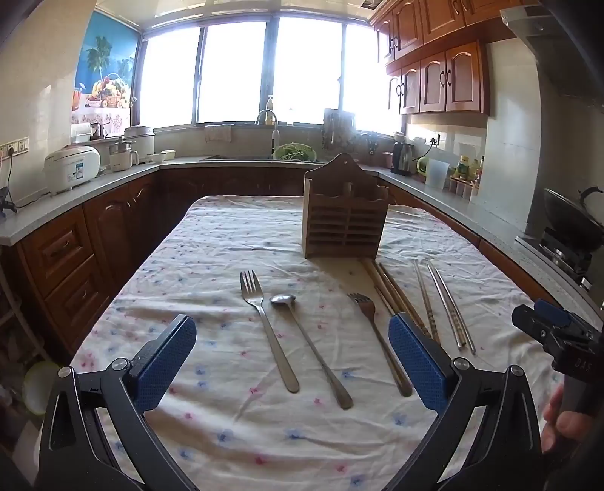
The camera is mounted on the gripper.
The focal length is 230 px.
From the camera's viewpoint, is pixel (422, 84) closer in than pixel (237, 419)? (Y/N)
N
How far into the scene is pixel (341, 281), counting from the camera? Use a full sentence.
The camera depth at pixel (341, 281) is 357mm.
How far away does pixel (155, 186) sit from the point where this was shot? Use a full sentence.
Pixel (155, 186) appears at a camera distance of 1291mm.
What's the 3D distance pixel (227, 161) to pixel (422, 84)? Use a full sentence.
The real-world distance between pixel (227, 161) and pixel (422, 84) is approximately 1397mm.
What's the distance from my viewpoint to pixel (199, 59)? Use a full sentence.
In this image, the depth of pixel (199, 59) is roughly 1515mm.
At what distance from the camera does pixel (227, 161) appear? Use a full sentence.
By my estimate, pixel (227, 161) is 1314mm from the camera.
